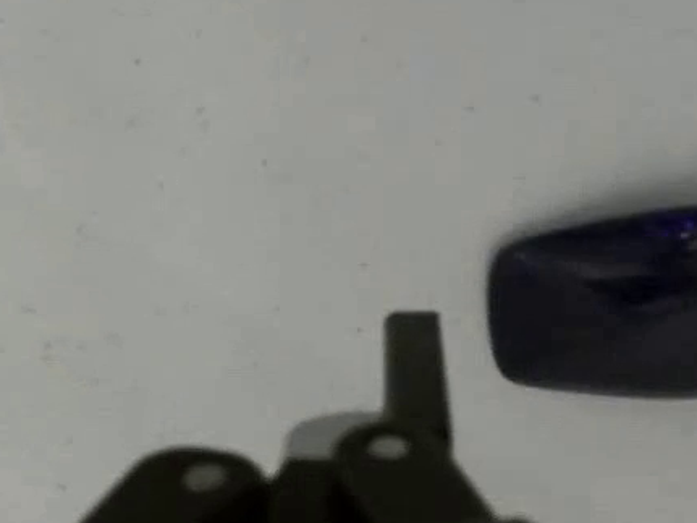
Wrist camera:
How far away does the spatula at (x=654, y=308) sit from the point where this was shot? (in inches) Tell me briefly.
Roughly 11.2 in from the viewpoint.
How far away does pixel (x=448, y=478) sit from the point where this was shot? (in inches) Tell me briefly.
Roughly 4.7 in from the viewpoint.
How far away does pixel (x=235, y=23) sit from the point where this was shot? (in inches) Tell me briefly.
Roughly 10.0 in from the viewpoint.
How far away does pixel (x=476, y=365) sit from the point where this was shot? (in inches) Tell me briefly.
Roughly 11.7 in from the viewpoint.
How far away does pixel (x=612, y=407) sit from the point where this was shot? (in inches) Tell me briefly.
Roughly 12.1 in from the viewpoint.
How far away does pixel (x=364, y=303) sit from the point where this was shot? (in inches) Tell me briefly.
Roughly 11.2 in from the viewpoint.
